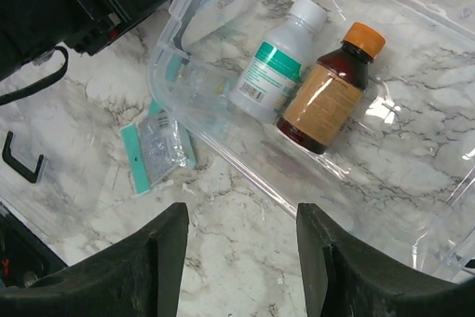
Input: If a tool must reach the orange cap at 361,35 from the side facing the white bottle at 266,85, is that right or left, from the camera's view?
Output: left
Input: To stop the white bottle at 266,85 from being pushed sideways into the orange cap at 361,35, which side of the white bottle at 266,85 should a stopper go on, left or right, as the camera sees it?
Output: right
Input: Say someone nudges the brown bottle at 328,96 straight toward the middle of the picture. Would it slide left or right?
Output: left
